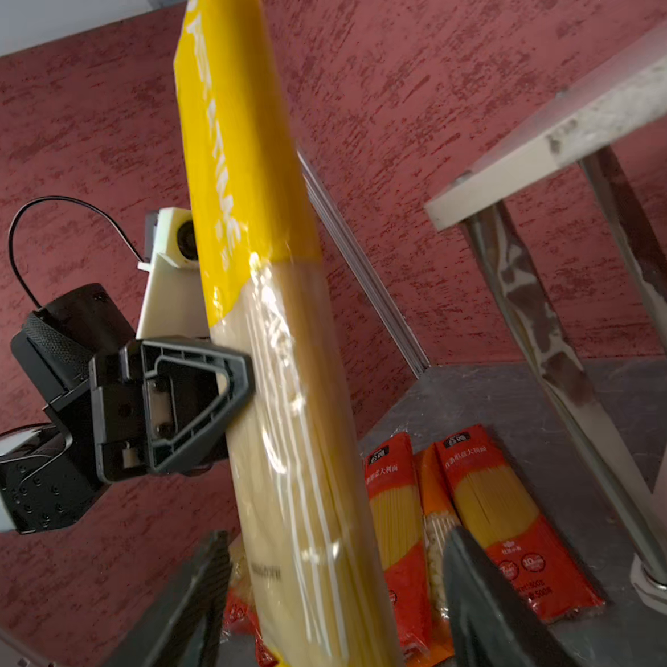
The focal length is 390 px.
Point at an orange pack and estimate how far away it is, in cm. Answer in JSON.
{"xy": [502, 516], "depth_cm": 42.5}
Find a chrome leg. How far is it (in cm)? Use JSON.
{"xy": [502, 254], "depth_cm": 20.9}
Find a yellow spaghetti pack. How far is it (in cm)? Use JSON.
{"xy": [315, 568], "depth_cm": 12.6}
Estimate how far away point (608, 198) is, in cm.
29.6
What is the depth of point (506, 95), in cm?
49.3
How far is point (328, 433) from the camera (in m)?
0.128
